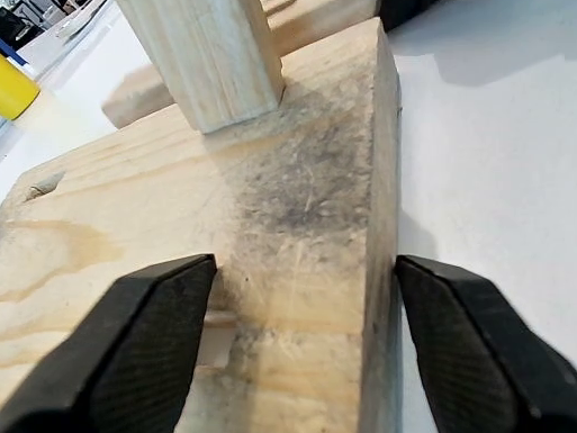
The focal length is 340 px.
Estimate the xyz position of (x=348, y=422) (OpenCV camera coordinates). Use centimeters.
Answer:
(1.2, 4.1, 6.4)

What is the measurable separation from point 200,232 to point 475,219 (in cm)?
9.2

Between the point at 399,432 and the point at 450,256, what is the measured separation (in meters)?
0.054

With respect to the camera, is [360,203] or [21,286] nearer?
[360,203]

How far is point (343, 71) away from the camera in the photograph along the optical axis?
0.131 m

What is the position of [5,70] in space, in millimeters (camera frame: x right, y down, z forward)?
(-405, -208, 516)

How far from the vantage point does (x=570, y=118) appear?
0.112 m

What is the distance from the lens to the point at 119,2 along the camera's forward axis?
128 millimetres

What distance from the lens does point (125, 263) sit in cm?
13.0

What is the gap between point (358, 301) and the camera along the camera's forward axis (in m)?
0.078

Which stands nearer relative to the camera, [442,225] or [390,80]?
[442,225]

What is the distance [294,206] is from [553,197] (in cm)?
7.8

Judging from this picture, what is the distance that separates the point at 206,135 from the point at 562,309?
0.142 m

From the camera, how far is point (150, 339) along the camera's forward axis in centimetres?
6.6

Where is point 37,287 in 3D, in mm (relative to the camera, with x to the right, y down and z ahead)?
(-109, 31, 150)

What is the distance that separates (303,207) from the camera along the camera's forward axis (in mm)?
102

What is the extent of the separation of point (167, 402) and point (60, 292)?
0.096 metres

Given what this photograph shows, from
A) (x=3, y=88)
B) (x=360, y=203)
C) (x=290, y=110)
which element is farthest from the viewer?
(x=3, y=88)

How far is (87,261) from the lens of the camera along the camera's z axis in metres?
0.143

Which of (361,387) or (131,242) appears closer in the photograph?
(361,387)

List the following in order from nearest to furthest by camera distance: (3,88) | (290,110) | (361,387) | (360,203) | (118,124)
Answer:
(361,387), (360,203), (290,110), (118,124), (3,88)

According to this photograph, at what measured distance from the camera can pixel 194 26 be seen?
129 millimetres

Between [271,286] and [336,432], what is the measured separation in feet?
0.128
